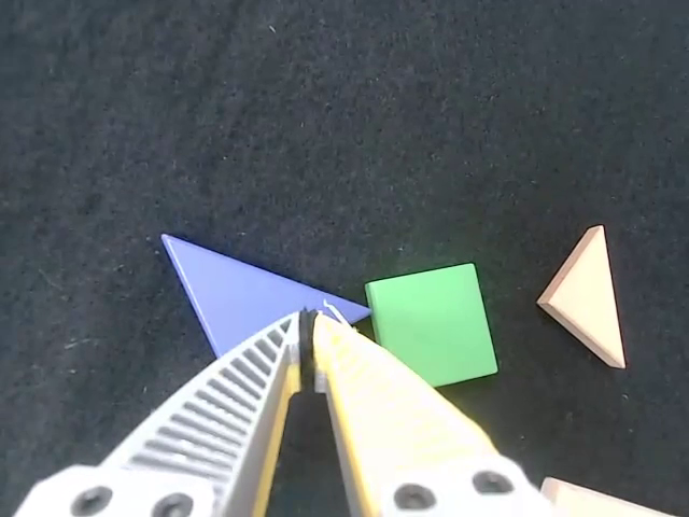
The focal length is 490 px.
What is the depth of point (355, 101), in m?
0.166
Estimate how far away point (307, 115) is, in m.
0.162
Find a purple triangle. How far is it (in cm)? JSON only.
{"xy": [231, 293], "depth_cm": 14.2}
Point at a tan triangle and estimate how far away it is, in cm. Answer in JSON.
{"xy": [587, 296], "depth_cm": 16.2}
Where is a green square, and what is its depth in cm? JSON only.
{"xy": [431, 321], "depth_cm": 15.0}
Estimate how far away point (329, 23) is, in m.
0.168
